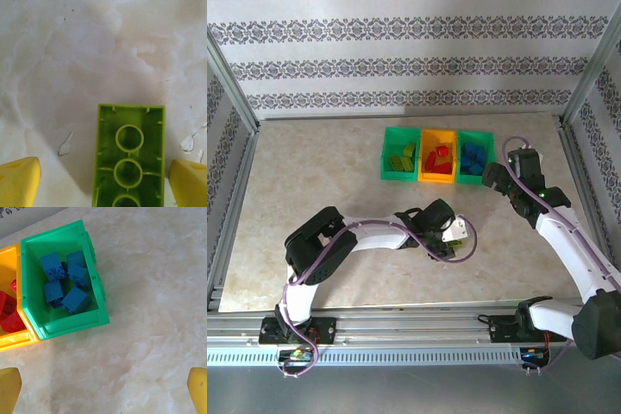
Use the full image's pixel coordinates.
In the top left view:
Tell me the up/down offset of the lime lego at pixel column 128, row 155 relative to the end effector's line of sight in the wrist image. In m, please.
Answer: 0.013 up
On which side, left or right, of the fingers is the lime lego at pixel column 128, row 155?
Answer: right
